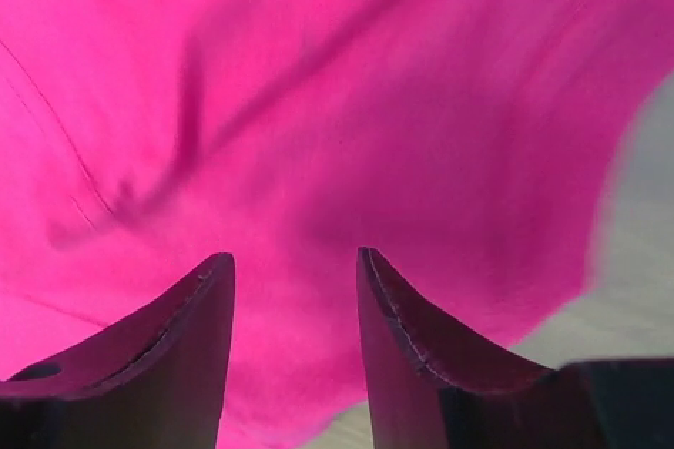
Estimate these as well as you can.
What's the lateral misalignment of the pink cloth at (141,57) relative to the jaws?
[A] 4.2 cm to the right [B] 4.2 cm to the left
B
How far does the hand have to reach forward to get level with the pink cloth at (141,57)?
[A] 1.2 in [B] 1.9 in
B
